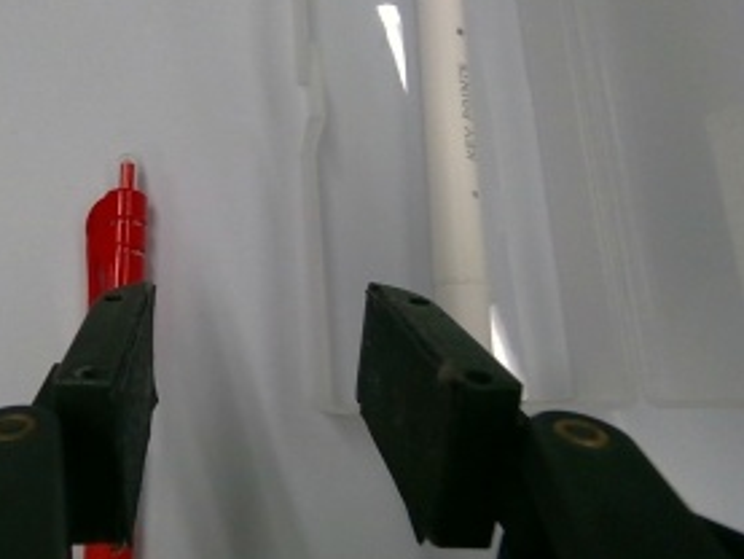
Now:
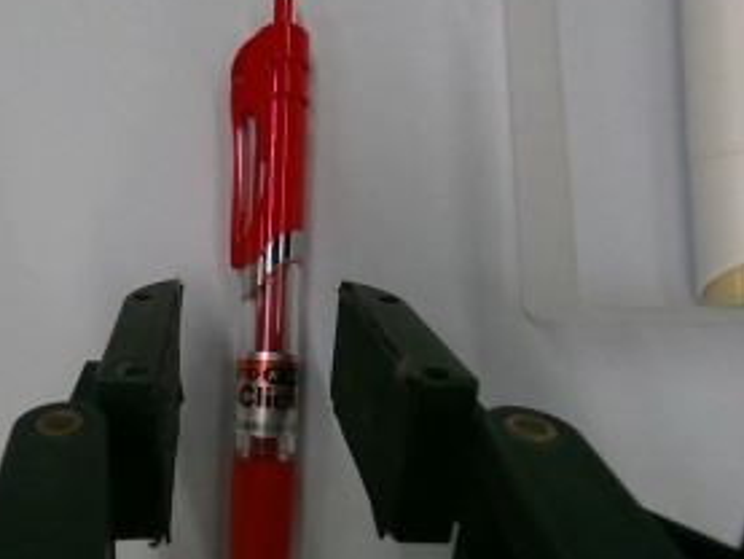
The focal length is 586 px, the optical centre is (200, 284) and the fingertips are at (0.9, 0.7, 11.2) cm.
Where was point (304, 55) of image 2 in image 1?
[143, 215]
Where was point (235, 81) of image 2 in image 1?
[89, 235]
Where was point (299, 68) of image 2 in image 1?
[138, 225]
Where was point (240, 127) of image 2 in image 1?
[92, 272]
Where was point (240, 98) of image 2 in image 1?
[92, 249]
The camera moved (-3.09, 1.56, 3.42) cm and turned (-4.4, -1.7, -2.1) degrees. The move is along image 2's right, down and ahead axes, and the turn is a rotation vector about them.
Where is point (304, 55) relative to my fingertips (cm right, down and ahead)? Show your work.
Match in image 1: (143, 215)
Lens distortion: small
Without the rotation = (143, 215) rotated by (4.4, 1.7, 2.1) degrees = (163, 167)
Disparity in x = 163 - 304 = -141 px
Pixels from centre = 163 - 200 = -37 px
Depth = (focal length · move right - pixels from centre · move ahead) / disparity = (586 · (-3.09) - (-37) · 3.42) / (-141) = (-1810.74 - (-126.54)) / (-141) = -1684.2 / (-141) = 11.9 cm
Right of the camera = (x - centre x) · depth / focal length = (304 - 200) · 11.9 / 586 = 2.1 cm
Down from the camera = (y - centre y) · depth / focal length = (55 - 284) · 11.9 / 586 = -4.7 cm
From the fingertips = (right, down, depth) - fingertips = (2.1, -4.7, 11.9) - (0.9, 0.7, 11.2) = (1.2, -5.4, 0.7) cm
If I closed now, would that point be between the fingertips? no
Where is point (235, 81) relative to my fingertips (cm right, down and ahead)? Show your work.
Match in image 1: (89, 235)
Lens distortion: small
Without the rotation = (89, 235) rotated by (4.4, 1.7, 2.1) degrees = (109, 186)
Disparity in x = 109 - 235 = -126 px
Pixels from centre = 109 - 200 = -91 px
Depth = (focal length · move right - pixels from centre · move ahead) / disparity = (586 · (-3.09) - (-91) · 3.42) / (-126) = (-1810.74 - (-311.22)) / (-126) = -1499.52 / (-126) = 11.9 cm
Right of the camera = (x - centre x) · depth / focal length = (235 - 200) · 11.9 / 586 = 0.7 cm
Down from the camera = (y - centre y) · depth / focal length = (81 - 284) · 11.9 / 586 = -4.1 cm
From the fingertips = (right, down, depth) - fingertips = (0.7, -4.1, 11.9) - (0.9, 0.7, 11.2) = (-0.2, -4.8, 0.7) cm
If I closed now, would that point be between the fingertips? no
